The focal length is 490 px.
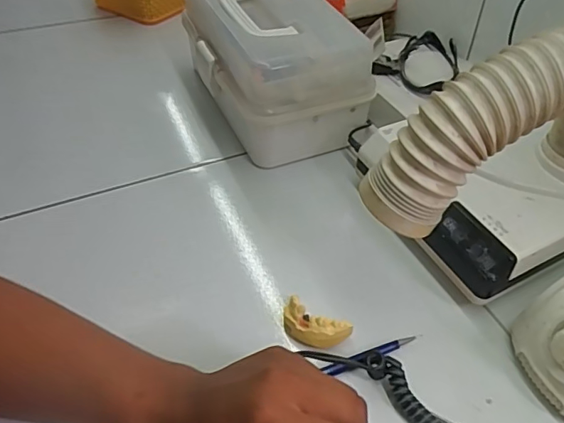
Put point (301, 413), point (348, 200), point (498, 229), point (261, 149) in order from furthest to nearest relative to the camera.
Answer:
point (348, 200) > point (261, 149) > point (498, 229) > point (301, 413)

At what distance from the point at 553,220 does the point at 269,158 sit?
288mm

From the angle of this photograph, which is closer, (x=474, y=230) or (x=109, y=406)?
(x=109, y=406)

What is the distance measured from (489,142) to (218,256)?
0.377 metres

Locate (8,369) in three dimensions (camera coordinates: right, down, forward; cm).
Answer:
(-17.0, 9.8, 33.0)

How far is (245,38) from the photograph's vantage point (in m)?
0.510

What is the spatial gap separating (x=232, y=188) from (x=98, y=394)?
0.963 feet

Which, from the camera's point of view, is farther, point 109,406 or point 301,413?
point 109,406

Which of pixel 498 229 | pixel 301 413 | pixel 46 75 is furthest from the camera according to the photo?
pixel 46 75

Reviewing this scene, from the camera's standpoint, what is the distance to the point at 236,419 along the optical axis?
0.271 m

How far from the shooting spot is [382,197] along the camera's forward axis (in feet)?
1.086

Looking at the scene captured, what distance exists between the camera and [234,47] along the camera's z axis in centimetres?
51.6

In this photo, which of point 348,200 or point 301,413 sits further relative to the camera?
point 348,200

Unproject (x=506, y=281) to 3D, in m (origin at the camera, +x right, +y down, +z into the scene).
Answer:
(0.182, 0.057, 0.385)

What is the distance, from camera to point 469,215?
1.326 ft

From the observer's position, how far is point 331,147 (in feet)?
1.823

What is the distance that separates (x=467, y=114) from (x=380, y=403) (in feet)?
0.716

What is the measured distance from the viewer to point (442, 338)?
39.5cm

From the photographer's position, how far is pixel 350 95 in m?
0.508

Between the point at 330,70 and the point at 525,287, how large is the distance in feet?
0.928

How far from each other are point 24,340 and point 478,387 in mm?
322

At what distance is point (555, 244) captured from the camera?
1.271ft

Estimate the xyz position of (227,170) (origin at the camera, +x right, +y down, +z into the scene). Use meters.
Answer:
(-0.060, -0.047, 0.558)
